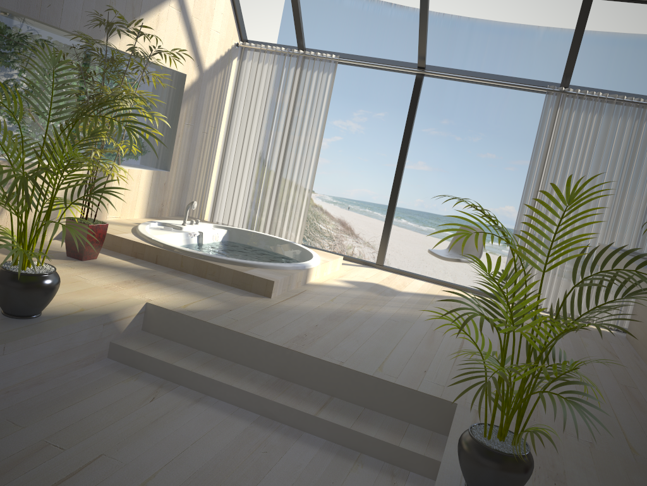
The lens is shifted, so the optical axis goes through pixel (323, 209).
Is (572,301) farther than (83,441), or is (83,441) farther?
(83,441)

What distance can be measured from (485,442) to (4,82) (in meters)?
3.61

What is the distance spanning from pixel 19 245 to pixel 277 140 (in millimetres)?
3781

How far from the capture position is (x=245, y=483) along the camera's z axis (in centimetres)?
220

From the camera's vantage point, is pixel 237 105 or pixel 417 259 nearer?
pixel 237 105

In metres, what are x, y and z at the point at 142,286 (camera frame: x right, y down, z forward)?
(-1.16, 0.50, 3.58)

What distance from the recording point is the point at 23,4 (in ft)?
12.0

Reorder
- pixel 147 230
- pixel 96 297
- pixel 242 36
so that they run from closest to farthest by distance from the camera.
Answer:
pixel 96 297 < pixel 147 230 < pixel 242 36

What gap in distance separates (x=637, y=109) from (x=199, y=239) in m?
4.13

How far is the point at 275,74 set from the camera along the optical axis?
6146mm

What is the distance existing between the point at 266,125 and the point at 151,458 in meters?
4.34

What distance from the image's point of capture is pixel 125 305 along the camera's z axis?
3168mm

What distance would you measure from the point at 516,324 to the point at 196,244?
3.66 meters

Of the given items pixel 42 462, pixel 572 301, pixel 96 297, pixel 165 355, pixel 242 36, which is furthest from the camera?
pixel 242 36

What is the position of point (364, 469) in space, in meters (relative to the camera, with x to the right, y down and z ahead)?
(0.18, 1.15, 2.46)

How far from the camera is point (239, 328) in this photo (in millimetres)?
3173

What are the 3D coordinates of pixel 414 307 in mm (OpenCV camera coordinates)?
(737, 789, 4518)

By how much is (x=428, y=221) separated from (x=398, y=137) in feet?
8.30

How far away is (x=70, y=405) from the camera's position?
2503 millimetres

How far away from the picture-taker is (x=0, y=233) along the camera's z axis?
2.71m

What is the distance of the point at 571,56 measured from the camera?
5.02m

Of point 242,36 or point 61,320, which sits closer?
point 61,320

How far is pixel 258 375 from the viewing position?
3001 millimetres
